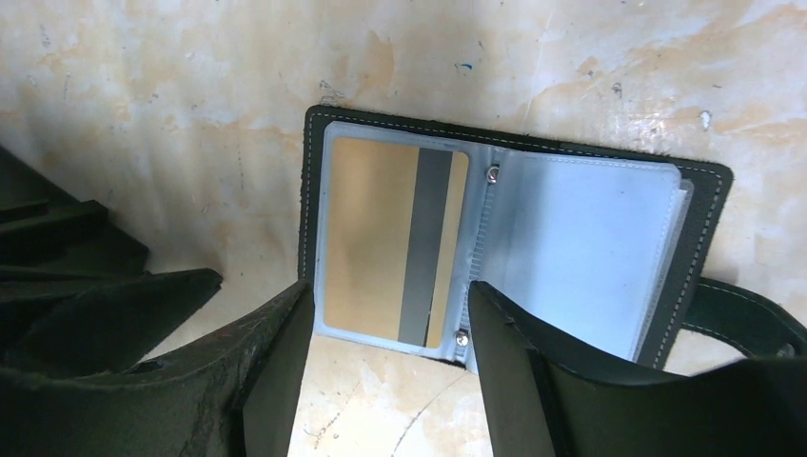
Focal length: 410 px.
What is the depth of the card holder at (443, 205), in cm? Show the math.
Actual span ≈ 15.5 cm
Edge pixels: (301, 223), (693, 282)
Apparent span = sqrt((693 - 301)^2 + (282 - 223)^2) = 396 px
Depth = focal length * actual span / apparent span = 410 * 15.5 / 396 = 16.0 cm
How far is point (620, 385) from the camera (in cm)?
5.0
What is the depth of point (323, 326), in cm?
18.8
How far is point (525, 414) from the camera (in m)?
0.085
